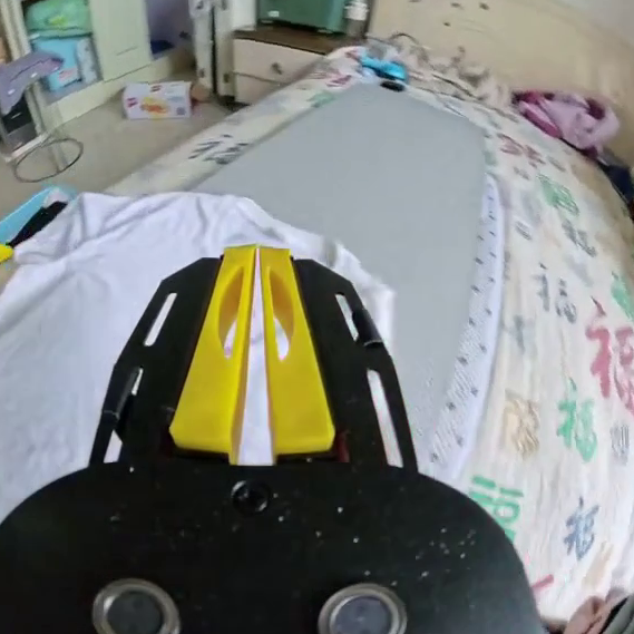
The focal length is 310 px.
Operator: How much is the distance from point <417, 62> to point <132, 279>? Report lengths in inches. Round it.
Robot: 69
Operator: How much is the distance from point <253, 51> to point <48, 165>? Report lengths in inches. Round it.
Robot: 60
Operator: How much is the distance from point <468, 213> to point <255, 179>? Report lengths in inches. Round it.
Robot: 19
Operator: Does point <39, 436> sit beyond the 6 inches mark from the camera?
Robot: yes
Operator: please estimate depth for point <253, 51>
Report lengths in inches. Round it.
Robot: 56
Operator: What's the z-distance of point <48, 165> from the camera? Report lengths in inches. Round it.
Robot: 53
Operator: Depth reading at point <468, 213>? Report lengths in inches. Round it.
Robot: 27
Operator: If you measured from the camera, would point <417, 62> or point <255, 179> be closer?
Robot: point <255, 179>
